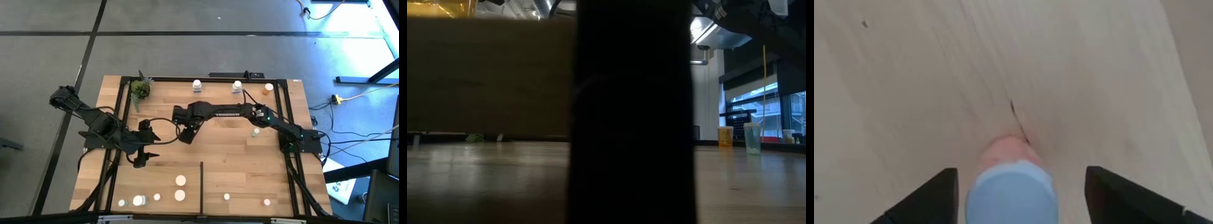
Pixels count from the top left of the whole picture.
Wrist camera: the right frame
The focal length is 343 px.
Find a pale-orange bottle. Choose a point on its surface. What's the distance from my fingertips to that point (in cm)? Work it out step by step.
Where the fingertips would meet: pixel (1027, 179), depth ≈ 10.9 cm
Pale-orange bottle: pixel (1010, 206), depth ≈ 9.6 cm
Forward = object depth - fingertip depth = 9.6 - 10.9 = -1.3 cm
Right of the fingertips ≈ -0.6 cm
Down from the fingertips ≈ 0.5 cm
Straight-line distance = √(forward² + right² + down²) = √((-1.3)² + (-0.6)² + 0.5²) = 1.5 cm
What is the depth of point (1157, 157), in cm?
15.4
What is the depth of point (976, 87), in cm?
15.4
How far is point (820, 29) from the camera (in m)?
0.153
